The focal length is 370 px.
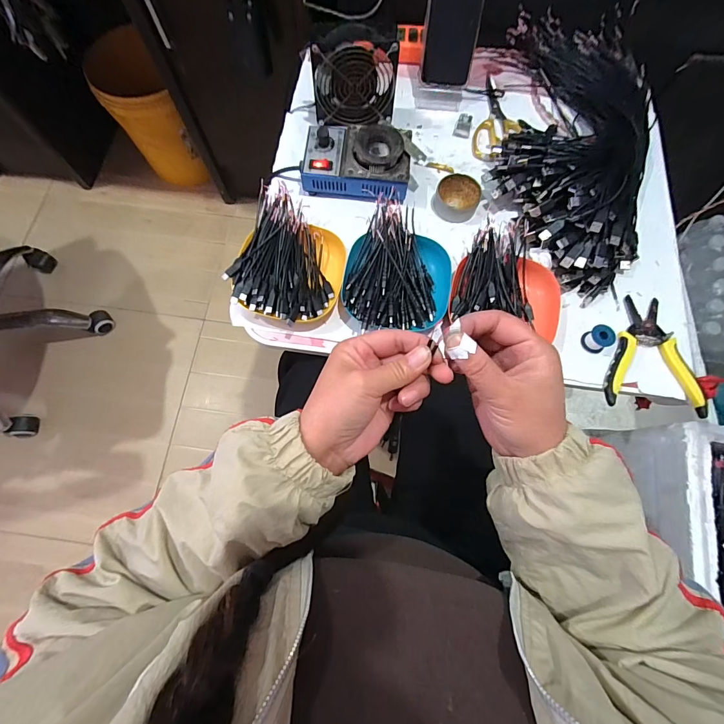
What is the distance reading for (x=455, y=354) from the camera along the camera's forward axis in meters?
0.264

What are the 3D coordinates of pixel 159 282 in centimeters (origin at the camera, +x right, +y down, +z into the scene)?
(-58.3, -22.8, 106.8)

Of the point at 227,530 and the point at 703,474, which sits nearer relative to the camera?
the point at 227,530

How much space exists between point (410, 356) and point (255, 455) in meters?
0.134

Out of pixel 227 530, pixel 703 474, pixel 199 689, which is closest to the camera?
pixel 199 689

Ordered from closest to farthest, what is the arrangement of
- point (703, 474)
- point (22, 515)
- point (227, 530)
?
point (227, 530), point (703, 474), point (22, 515)

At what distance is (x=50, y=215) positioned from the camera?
3.800 feet

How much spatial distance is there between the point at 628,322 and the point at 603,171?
0.208 meters

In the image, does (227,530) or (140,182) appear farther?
(140,182)

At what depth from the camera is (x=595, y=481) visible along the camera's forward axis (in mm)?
253

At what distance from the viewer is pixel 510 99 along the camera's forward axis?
611 millimetres

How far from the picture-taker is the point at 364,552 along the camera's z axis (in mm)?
331

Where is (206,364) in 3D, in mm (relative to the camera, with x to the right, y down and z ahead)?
(-427, 6, 1019)

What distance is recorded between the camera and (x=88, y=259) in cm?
111.2

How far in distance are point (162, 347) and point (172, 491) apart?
84.2 cm

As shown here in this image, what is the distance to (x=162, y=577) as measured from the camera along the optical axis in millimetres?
268

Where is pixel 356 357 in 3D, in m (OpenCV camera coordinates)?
(-0.004, -0.004, 0.286)

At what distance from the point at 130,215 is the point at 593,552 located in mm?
1400

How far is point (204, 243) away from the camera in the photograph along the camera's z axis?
1.105m

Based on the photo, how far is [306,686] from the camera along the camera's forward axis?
18.9cm

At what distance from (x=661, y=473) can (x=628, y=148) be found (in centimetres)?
44.8

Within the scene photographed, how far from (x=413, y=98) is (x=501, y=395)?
22.92 inches

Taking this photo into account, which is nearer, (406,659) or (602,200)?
(406,659)
